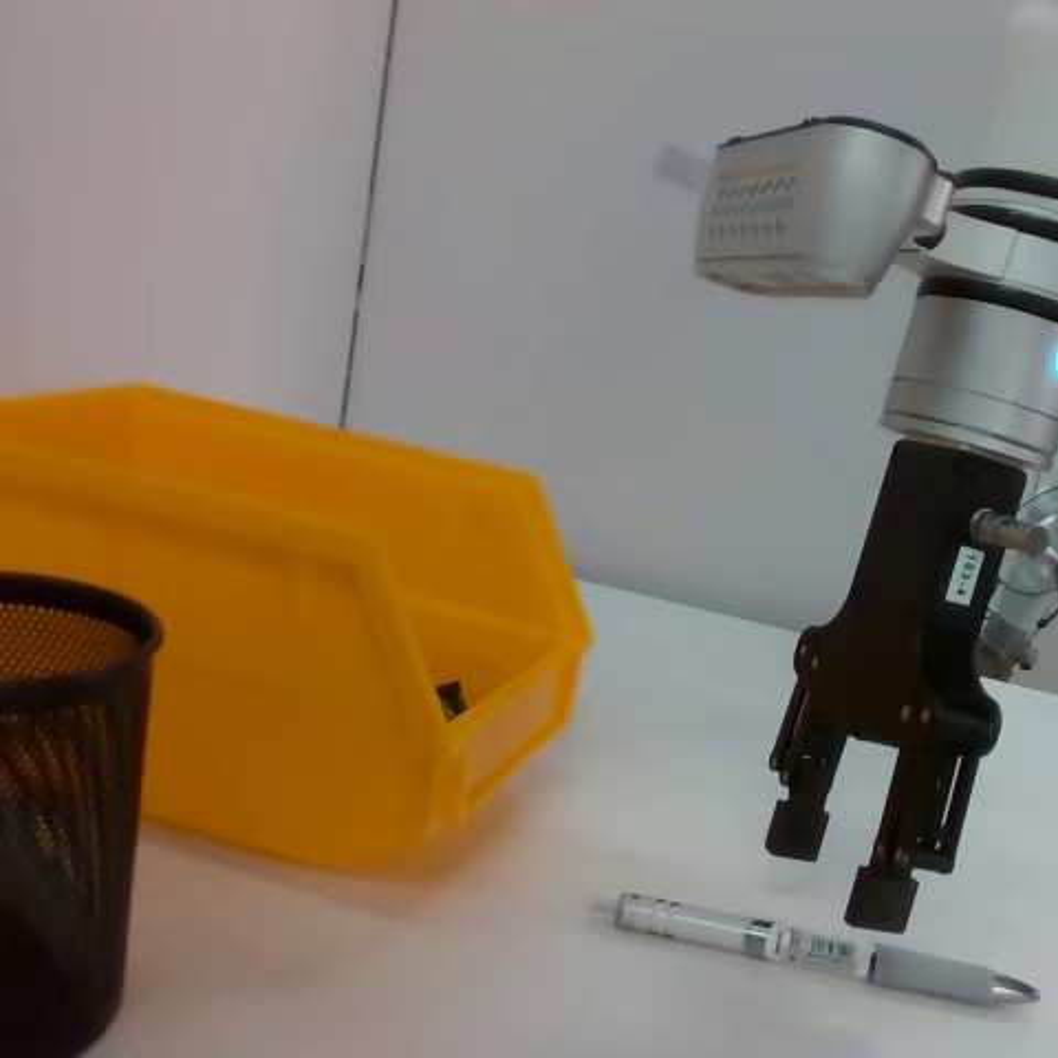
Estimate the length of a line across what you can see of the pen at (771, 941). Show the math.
True size ≈ 14.6 cm
Edge pixels: (596, 903), (1037, 999)
Size in the image = sqrt((1037 - 596)^2 + (999 - 903)^2) = 451 px
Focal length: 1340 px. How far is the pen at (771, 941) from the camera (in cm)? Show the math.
Depth = focal length * true size / size in the image = 1340 * 14.6 / 451 = 43.4 cm
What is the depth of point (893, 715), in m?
0.403
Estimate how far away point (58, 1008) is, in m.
0.327
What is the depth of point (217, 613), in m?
0.417
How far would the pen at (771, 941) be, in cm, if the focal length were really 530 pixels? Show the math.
Depth = focal length * true size / size in the image = 530 * 14.6 / 451 = 17.2 cm
